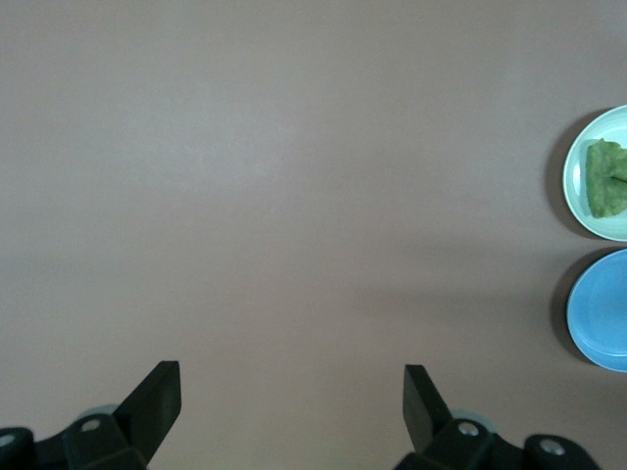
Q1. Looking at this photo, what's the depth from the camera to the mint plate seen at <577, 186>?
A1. 570 millimeters

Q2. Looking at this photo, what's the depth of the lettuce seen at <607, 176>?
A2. 557 millimeters

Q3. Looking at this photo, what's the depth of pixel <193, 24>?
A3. 570 millimeters

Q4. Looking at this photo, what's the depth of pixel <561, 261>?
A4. 596 millimeters

